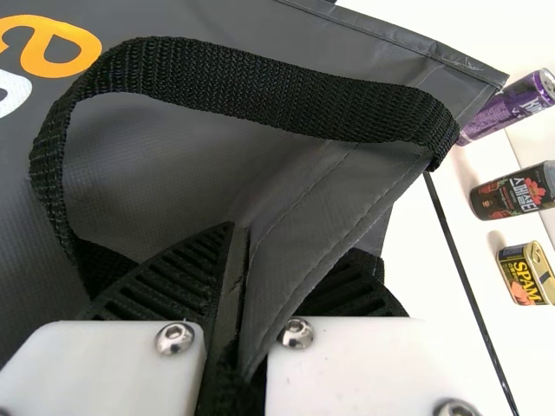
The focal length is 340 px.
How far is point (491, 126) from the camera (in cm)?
54.9
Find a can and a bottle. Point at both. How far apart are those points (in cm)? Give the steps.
Can: pixel (526, 272), depth ≈ 51.7 cm
Bottle: pixel (525, 191), depth ≈ 47.7 cm
Difference across the image ≈ 12.9 cm
Depth difference = 51.7 − 47.7 = 4.0 cm
Distance = √(difference across the image² + depth difference²) = √(12.9² + 4.0²) = 13.5 cm
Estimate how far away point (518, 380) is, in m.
0.489
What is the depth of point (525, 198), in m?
0.480
